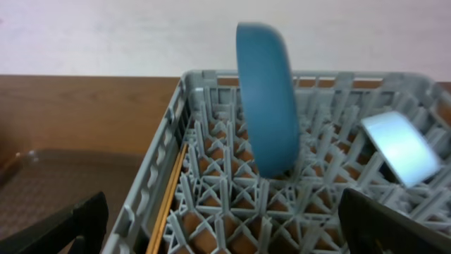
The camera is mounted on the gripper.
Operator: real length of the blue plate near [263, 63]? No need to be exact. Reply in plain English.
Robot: That's around 0.17 metres.
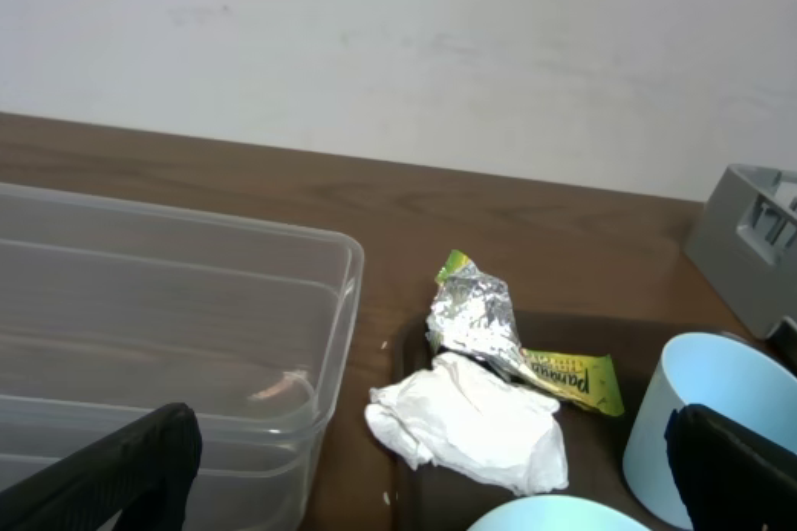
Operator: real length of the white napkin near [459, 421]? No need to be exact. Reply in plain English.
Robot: That's around 0.11 metres.
